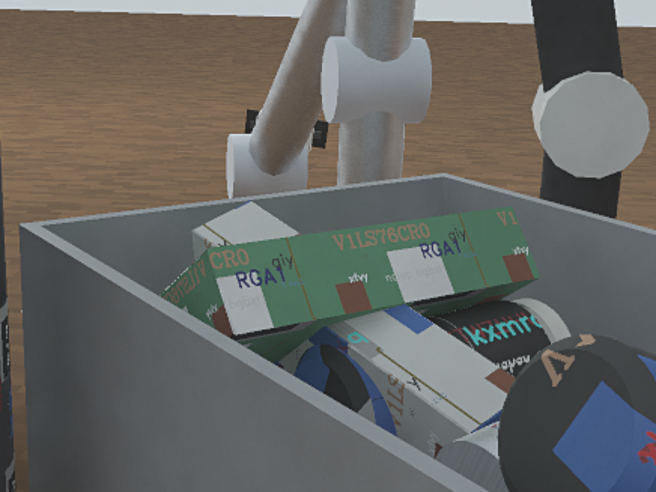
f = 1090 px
<question>Give me the range from the camera to point (x=555, y=279). [centimeters] Number only.</question>
<answer>66.0</answer>
<question>How far is it from point (x=583, y=187) over to the box located at (x=352, y=276), in centimeters? Number only.</question>
<answer>34.3</answer>
<question>How much is the distance from point (x=170, y=441) to point (x=464, y=316), in centimeters? Number only.</question>
<answer>16.7</answer>
<question>Tell me which of point (x=506, y=402) and point (x=464, y=316) sits nearer to the lens.</question>
<answer>point (x=506, y=402)</answer>
<question>Let me check the distance from point (x=506, y=402) to point (x=555, y=279). [centimeters] Number only.</question>
<answer>31.7</answer>
<question>Please report the distance between the lens and the box located at (x=352, y=276). [centimeters] Number only.</question>
<answer>49.9</answer>
<question>Say the depth of point (x=170, y=441). [centimeters] Number only.</question>
<answer>45.0</answer>
<question>i need the depth for point (x=497, y=324)
[centimeters] Number only.</question>
<answer>54.0</answer>
